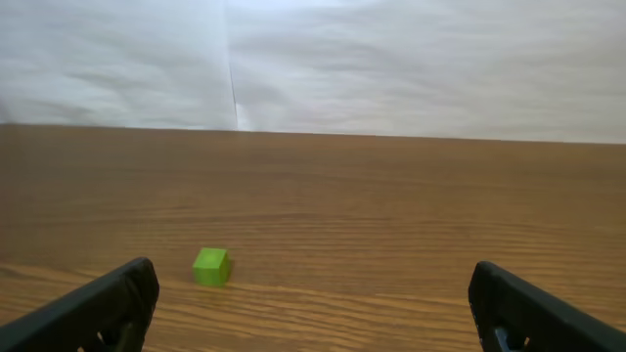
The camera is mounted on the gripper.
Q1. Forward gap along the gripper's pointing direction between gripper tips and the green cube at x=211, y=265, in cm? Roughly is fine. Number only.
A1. 16

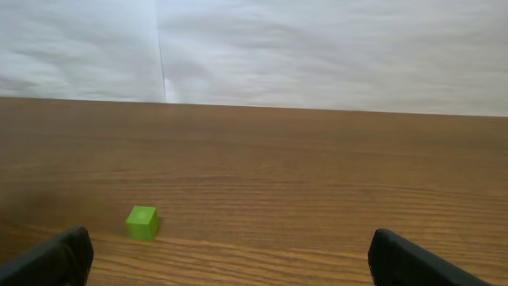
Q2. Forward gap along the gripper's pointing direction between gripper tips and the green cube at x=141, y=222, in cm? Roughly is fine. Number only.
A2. 16

